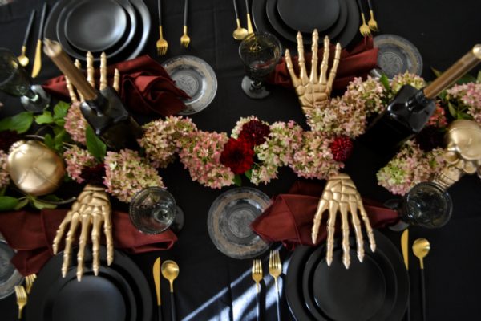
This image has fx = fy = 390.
**Range to the black wine glass at (258, 62)?
A) 63 cm
B) 93 cm**
B) 93 cm

**Could you estimate how far the gold skull at (34, 168) is from the camera?
A) 82 cm
B) 25 cm
C) 14 cm
D) 45 cm**
A) 82 cm

**Who's farther from the camera here, pixel (159, 11) or pixel (442, 261)?
A) pixel (442, 261)
B) pixel (159, 11)**
B) pixel (159, 11)

**What's the distance from my viewpoint to pixel (230, 109)?
A) 156 cm
B) 99 cm
C) 245 cm
D) 63 cm**
B) 99 cm

**please estimate depth for the gold skeleton hand at (86, 217)
A) 81 cm
B) 161 cm**
A) 81 cm

**what depth is the burgundy cloth napkin at (137, 87) at
A) 50 cm
B) 90 cm
C) 28 cm**
B) 90 cm

**distance camera the gold fork at (21, 298)
A) 391 cm
B) 84 cm
C) 39 cm
D) 182 cm**
B) 84 cm

